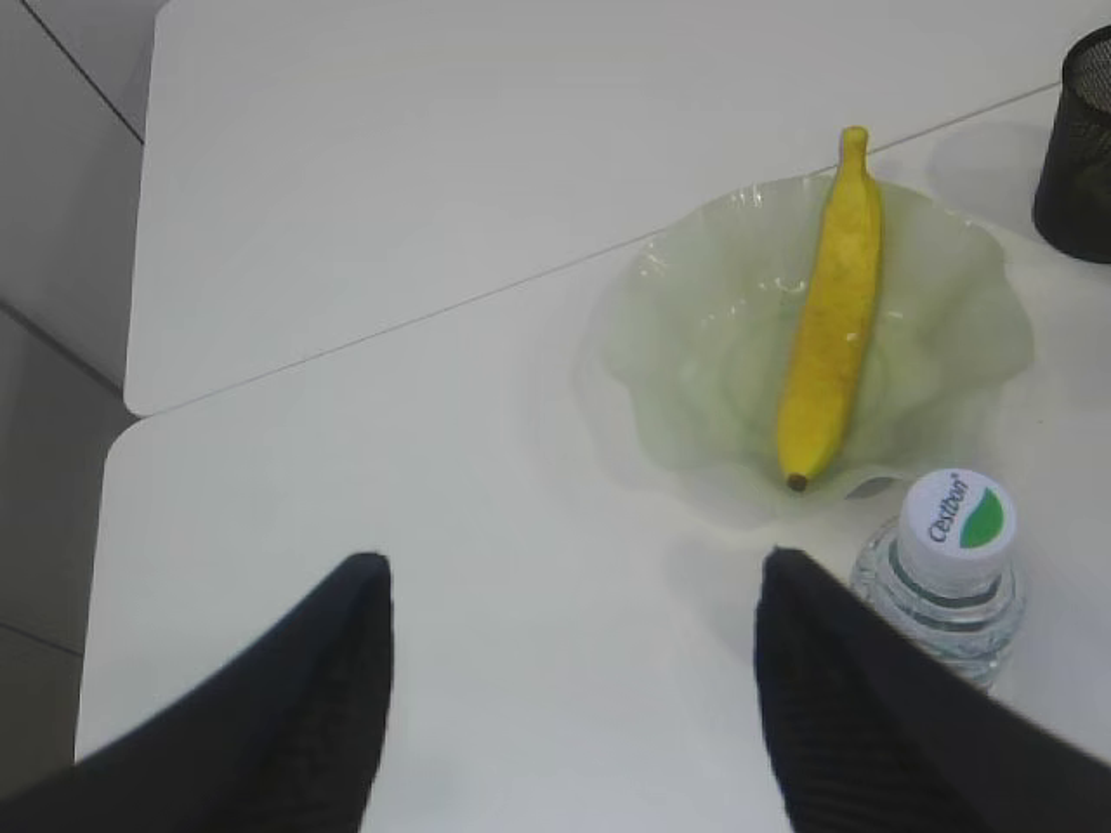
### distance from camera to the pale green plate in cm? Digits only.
51.8

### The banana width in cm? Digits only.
3.8

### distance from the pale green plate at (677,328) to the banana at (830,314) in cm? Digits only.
8.9

